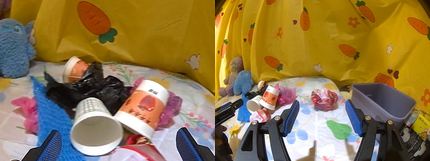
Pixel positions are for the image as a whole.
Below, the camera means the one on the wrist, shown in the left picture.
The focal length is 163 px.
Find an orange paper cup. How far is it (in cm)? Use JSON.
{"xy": [142, 109], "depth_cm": 23.0}
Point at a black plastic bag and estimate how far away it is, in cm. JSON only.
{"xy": [89, 90], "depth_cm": 31.5}
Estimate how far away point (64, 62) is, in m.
0.476
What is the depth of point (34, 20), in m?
0.437
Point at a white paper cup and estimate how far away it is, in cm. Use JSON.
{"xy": [94, 129], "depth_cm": 21.0}
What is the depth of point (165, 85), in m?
0.468
